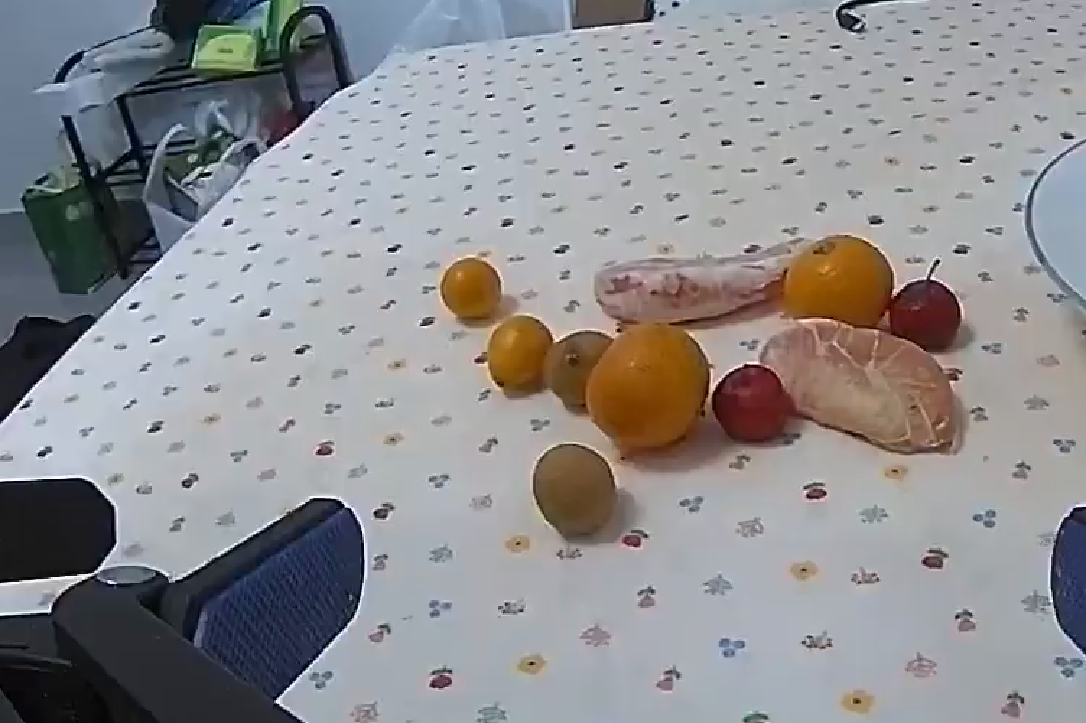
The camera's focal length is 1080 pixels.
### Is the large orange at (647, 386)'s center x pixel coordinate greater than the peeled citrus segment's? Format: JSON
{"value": "no"}

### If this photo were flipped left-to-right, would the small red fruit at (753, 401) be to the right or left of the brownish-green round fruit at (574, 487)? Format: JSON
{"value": "left"}

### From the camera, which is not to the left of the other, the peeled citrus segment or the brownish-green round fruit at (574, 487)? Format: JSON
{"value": "the peeled citrus segment"}

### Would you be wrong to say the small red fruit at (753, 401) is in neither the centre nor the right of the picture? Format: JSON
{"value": "yes"}

